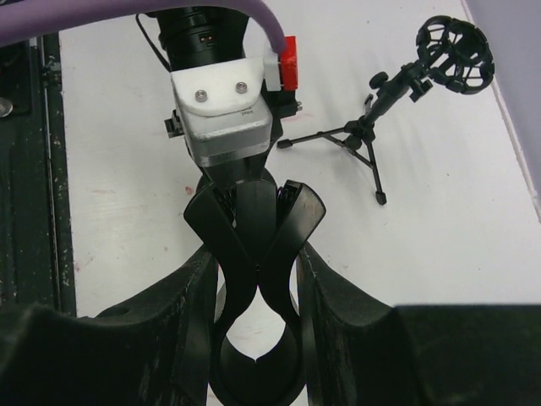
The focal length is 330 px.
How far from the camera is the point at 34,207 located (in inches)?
17.09

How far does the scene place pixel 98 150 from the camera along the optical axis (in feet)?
1.520

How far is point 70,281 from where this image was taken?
42.5cm

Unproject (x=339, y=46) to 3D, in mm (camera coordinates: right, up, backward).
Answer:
(113, 269, -560)

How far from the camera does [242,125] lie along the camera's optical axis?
154 mm

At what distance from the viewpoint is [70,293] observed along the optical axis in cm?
42.1

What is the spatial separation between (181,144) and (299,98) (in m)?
0.199

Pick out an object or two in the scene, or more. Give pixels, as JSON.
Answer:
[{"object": "ring-shaped shock mount", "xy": [478, 71]}]

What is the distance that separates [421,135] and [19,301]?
62.0 centimetres

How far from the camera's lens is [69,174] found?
0.450 m

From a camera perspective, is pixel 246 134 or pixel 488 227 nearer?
pixel 246 134

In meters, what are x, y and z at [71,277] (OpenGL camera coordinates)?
(-0.261, -0.094, -0.426)

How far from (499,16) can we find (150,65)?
598 mm

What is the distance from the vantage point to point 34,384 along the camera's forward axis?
0.037 meters

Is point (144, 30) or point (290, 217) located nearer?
point (290, 217)

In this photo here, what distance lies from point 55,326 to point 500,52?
74.8 cm

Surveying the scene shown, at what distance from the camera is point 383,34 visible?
0.579m

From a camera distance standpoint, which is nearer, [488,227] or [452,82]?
[452,82]
